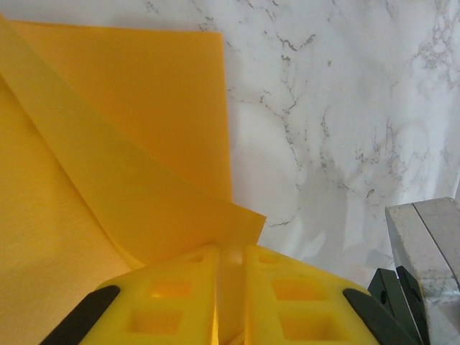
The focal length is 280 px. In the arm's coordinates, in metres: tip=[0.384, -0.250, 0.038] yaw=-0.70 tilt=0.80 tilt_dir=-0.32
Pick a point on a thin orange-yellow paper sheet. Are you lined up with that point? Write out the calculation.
Thin orange-yellow paper sheet: at (125, 104)
Where the gripper would land if it went straight down: (223, 254)
Error right in the image ≈ -0.023 m
Error up in the image ≈ 0.052 m
Image right, in the arm's axes = (cos(yaw), sin(yaw)) = (cos(-0.70), sin(-0.70)) = (0.765, -0.644)
Image up, in the arm's axes = (-sin(yaw), cos(yaw)) = (0.644, 0.765)
Move = error right × image right + error up × image up = -0.023 × (0.765, -0.644) + 0.052 × (0.644, 0.765) = (0.016, 0.055) m
Target = tip + move = (0.384, -0.250) + (0.016, 0.055) = (0.400, -0.195) m
Length of the move = √(0.016² + 0.055²) = 0.057 m
Lined up (within 0.02 m)? 0.057 ≥ 0.02, so no
